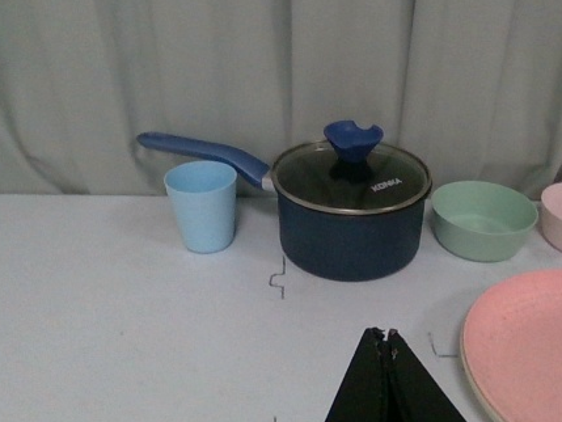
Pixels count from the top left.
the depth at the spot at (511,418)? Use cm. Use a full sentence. Looking through the camera, the spot at (511,418) is about 34.9 cm away.
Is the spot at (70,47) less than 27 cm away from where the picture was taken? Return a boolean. False
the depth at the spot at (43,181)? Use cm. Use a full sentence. The spot at (43,181) lies at roughly 69.3 cm from the camera.
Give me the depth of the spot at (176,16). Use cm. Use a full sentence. From the lens, the spot at (176,16) is about 53.9 cm away.
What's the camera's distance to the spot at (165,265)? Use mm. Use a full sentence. The depth of the spot at (165,265) is 572 mm.
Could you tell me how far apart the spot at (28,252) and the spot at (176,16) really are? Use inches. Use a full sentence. The straight-line distance between the spot at (28,252) and the spot at (176,16) is 12.0 in.
